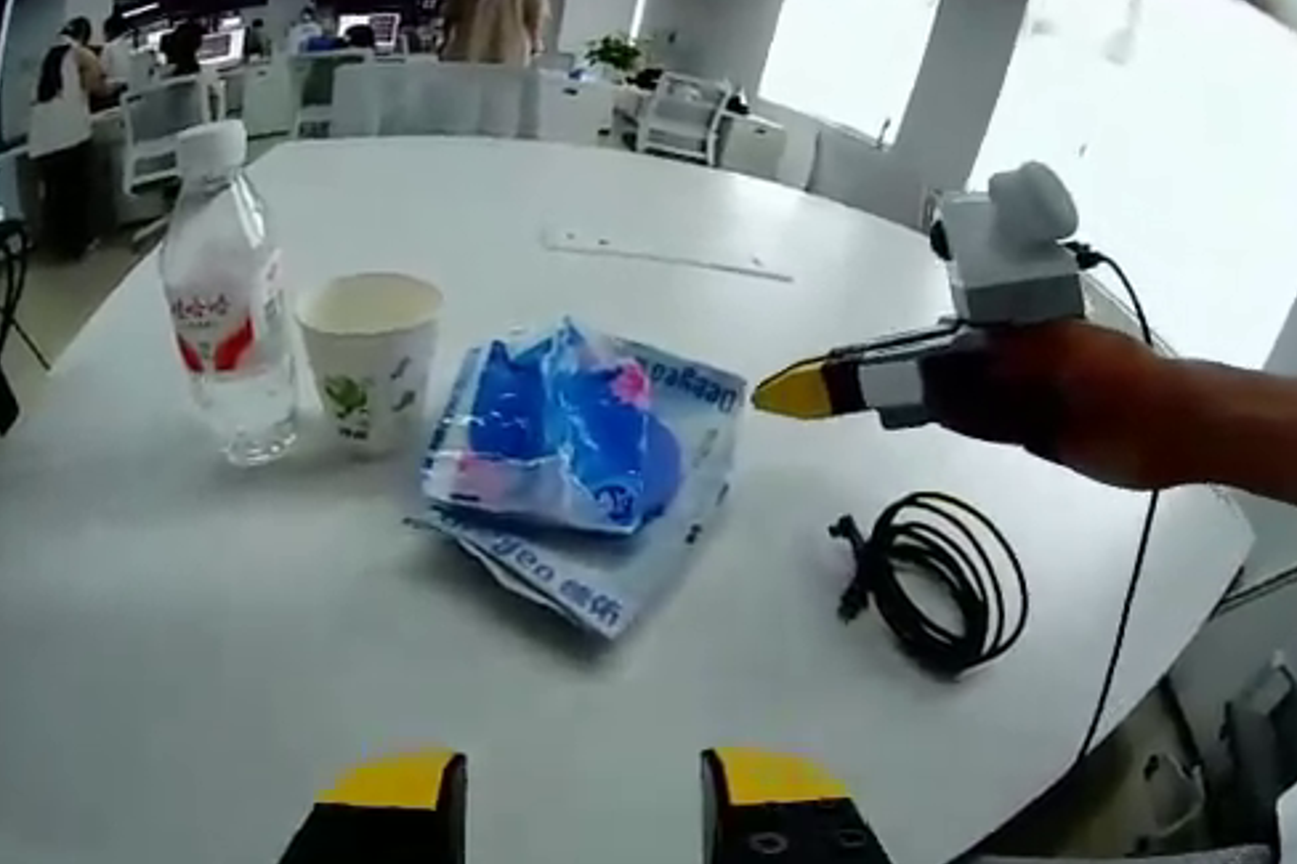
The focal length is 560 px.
- distance from camera to the small blue packet at <548, 439>: 0.25 meters.
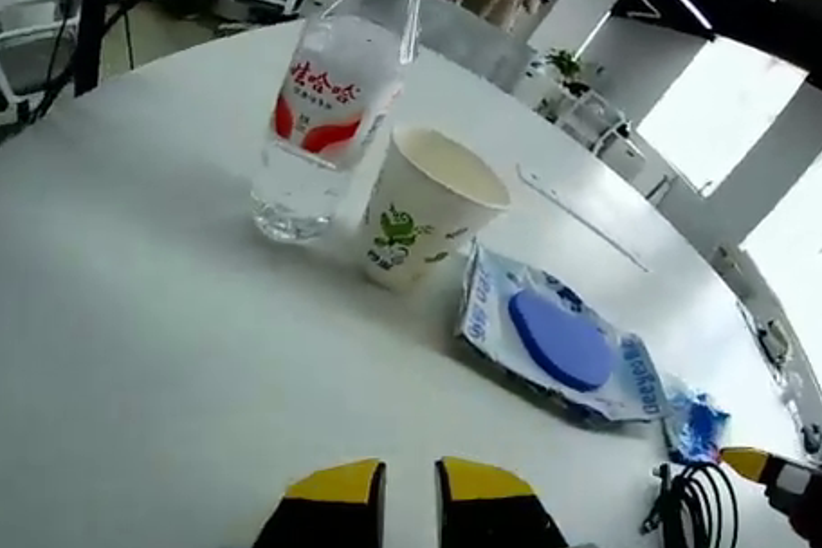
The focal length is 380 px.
- distance from camera to the blue disc pack at <563, 341>: 0.27 meters.
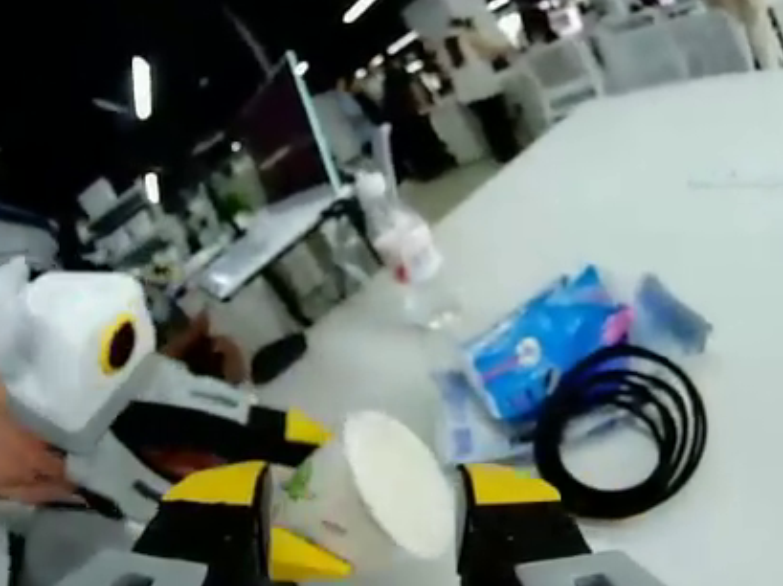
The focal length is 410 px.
- distance from camera to the bottle at <401, 236>: 0.39 meters.
